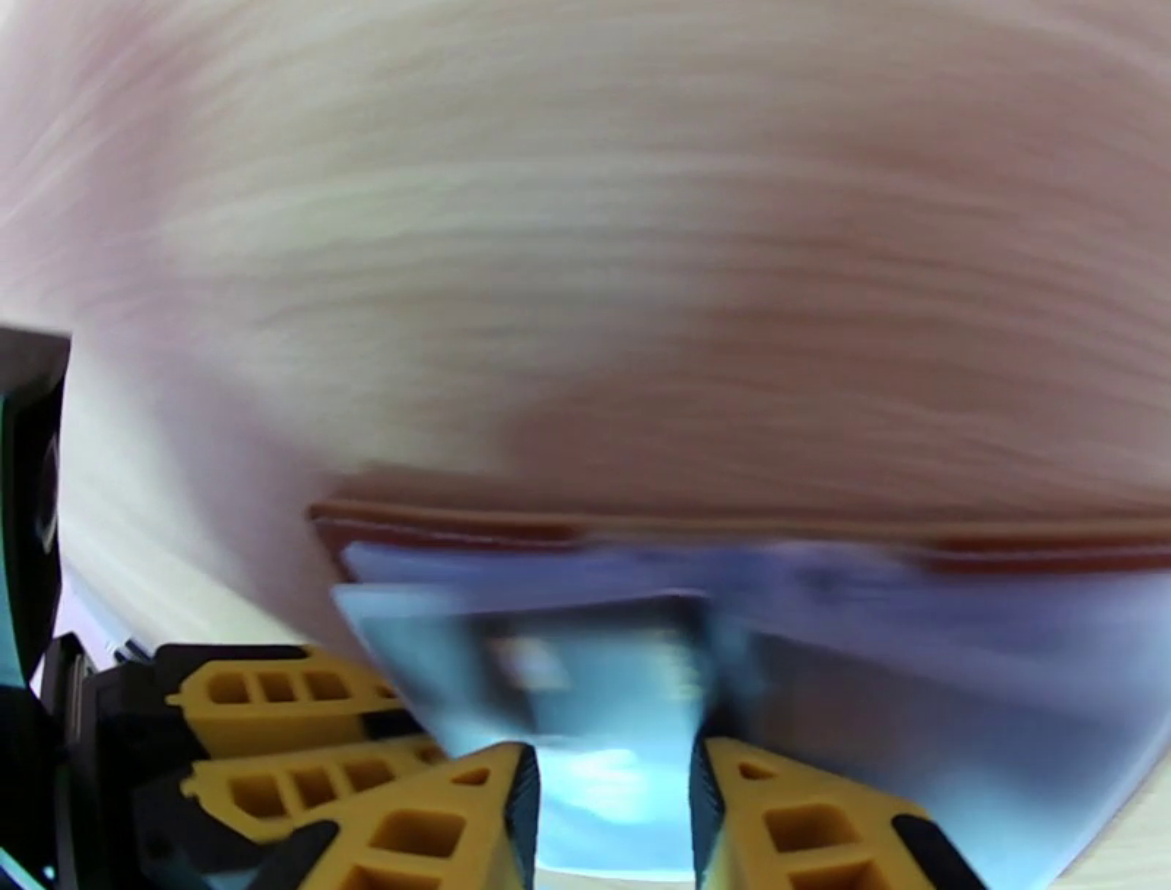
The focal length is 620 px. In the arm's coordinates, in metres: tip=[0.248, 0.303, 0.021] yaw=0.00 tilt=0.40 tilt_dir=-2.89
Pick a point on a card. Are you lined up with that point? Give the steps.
Card: at (587, 687)
Going straight down, the gripper lands at: (630, 739)
Offset right in the picture ≈ -0.007 m
Offset up in the picture ≈ 0.011 m
Picture right, in the arm's axes = (cos(yaw), sin(yaw)) = (cos(0.00), sin(0.00)) = (1.000, 0.000)
Picture up, in the arm's axes = (-sin(yaw), cos(yaw)) = (0.000, 1.000)
Move = offset right * picture right + offset up * picture up = -0.007 * (1.000, 0.000) + 0.011 * (0.000, 1.000) = (-0.007, 0.011) m
New position = tip + move = (0.248, 0.303) + (-0.007, 0.011) = (0.241, 0.314) m
Distance to move = sqrt((-0.007)^2 + 0.011^2) = 0.013 m
Lined up (within 0.02 m)? 0.013 < 0.02, so yes
